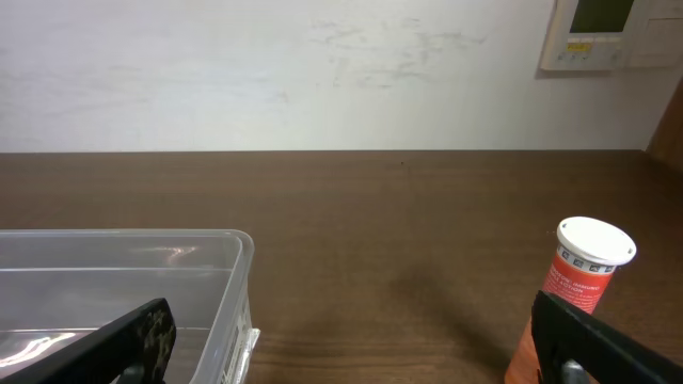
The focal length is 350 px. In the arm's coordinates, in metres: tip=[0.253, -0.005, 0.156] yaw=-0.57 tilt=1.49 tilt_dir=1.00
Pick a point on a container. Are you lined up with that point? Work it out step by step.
Container: at (79, 275)
Going straight down, the gripper lands: below the picture
Offset right in the picture: about -0.200 m
Offset up in the picture: about 0.132 m
Picture right, in the arm's axes = (cos(yaw), sin(yaw)) = (cos(-0.57), sin(-0.57)) = (0.842, -0.540)
Picture up, in the arm's axes = (-sin(yaw), cos(yaw)) = (0.540, 0.842)
Move = offset right * picture right + offset up * picture up = -0.200 * (0.842, -0.540) + 0.132 * (0.540, 0.842) = (-0.097, 0.219) m
Target = tip + move = (0.253, -0.005) + (-0.097, 0.219) = (0.156, 0.214) m
Distance to move = sqrt((-0.097)^2 + 0.219^2) = 0.240 m
Lined up (within 0.02 m)? 0.240 >= 0.02, so no
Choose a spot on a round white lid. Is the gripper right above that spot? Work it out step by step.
Round white lid: at (591, 238)
Going straight down, the gripper lands: below the picture
Offset right in the picture: about 0.130 m
Offset up in the picture: about 0.076 m
Picture right, in the arm's axes = (cos(yaw), sin(yaw)) = (cos(-0.57), sin(-0.57)) = (0.842, -0.540)
Picture up, in the arm's axes = (-sin(yaw), cos(yaw)) = (0.540, 0.842)
Move = offset right * picture right + offset up * picture up = 0.130 * (0.842, -0.540) + 0.076 * (0.540, 0.842) = (0.150, -0.006) m
Target = tip + move = (0.253, -0.005) + (0.150, -0.006) = (0.403, -0.011) m
Distance to move = sqrt(0.150^2 + (-0.006)^2) = 0.150 m
Lined up (within 0.02 m)? 0.150 >= 0.02, so no
